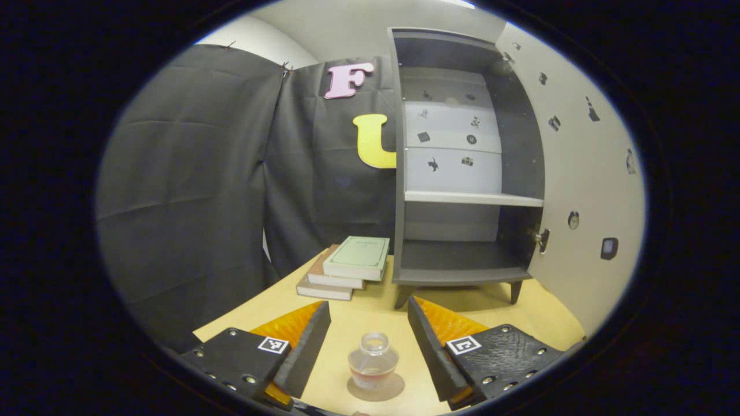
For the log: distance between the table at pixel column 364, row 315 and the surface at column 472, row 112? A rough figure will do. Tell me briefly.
About 892 millimeters, straight-line.
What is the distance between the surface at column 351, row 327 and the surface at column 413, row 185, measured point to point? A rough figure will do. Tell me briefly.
Looks like 575 millimeters.
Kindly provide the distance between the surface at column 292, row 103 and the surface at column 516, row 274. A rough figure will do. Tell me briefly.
About 1360 millimeters, straight-line.
